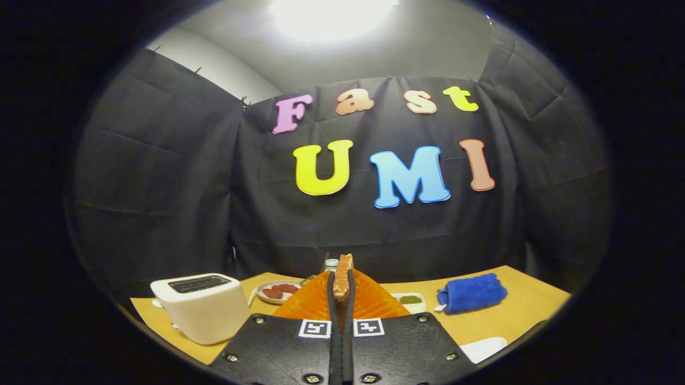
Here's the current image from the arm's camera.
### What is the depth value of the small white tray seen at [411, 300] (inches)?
7.3

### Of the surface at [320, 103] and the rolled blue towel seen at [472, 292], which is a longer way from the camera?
surface at [320, 103]

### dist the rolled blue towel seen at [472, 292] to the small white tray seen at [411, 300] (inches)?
3.3

